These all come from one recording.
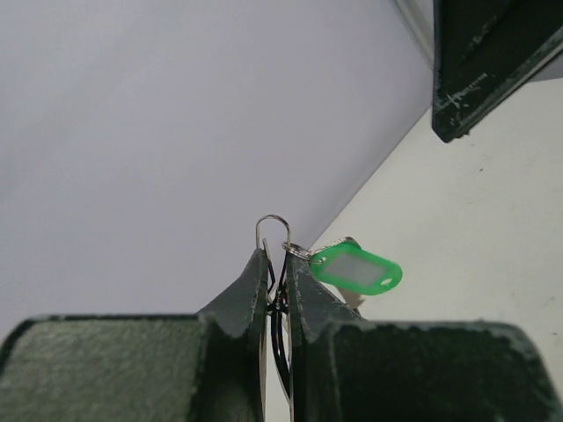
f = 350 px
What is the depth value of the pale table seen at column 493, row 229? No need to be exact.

498 mm

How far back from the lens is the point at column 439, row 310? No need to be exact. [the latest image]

471 mm

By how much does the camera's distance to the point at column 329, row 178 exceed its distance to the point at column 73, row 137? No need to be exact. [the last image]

205 mm

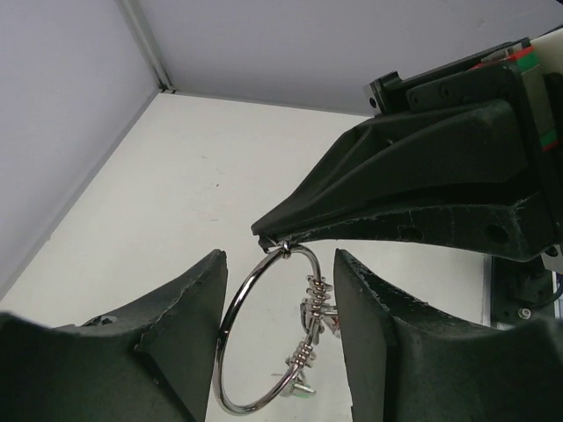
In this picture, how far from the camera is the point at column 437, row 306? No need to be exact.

458 mm

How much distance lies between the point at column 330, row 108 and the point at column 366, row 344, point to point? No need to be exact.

718 mm

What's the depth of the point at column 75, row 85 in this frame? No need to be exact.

638 mm

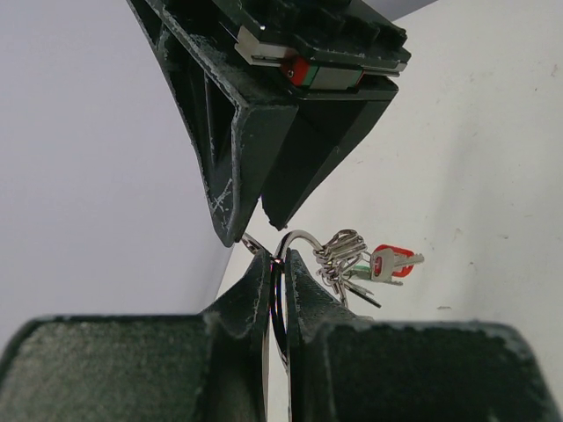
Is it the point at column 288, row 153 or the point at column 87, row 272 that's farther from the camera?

The point at column 87, row 272

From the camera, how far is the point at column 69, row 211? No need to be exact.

587 mm

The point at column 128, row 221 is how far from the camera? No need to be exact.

645 mm

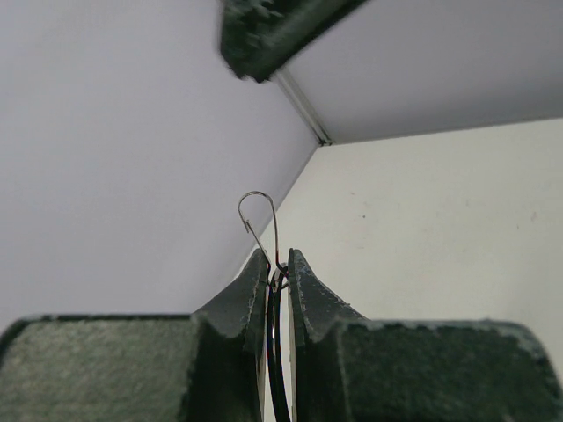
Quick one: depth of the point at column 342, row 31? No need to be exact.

704 mm

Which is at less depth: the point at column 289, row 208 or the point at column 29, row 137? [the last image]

The point at column 29, row 137

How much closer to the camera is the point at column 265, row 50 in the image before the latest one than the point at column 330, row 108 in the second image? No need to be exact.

656 mm

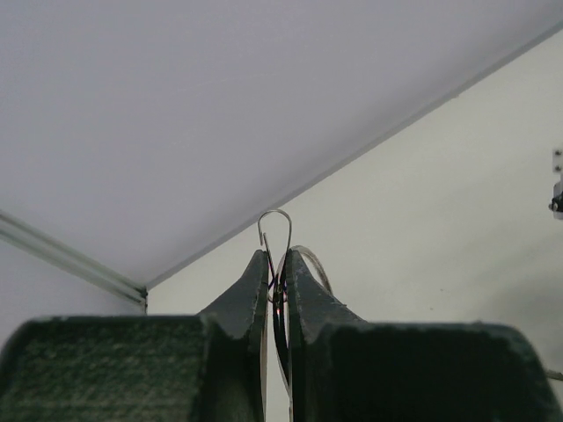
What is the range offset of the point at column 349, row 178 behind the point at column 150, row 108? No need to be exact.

97 mm

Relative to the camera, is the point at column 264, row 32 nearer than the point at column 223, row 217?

Yes

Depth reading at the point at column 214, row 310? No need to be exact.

80 mm

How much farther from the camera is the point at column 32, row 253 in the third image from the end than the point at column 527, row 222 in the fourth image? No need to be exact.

83 mm

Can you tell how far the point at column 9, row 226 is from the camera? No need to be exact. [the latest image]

563 mm

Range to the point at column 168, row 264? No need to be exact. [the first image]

715 mm

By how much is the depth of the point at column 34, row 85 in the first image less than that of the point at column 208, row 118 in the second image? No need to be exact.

155 mm

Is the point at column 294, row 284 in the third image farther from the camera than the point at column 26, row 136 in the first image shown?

No

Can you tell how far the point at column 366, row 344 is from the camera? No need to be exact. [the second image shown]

87 mm

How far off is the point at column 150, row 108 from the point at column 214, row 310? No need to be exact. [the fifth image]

503 mm

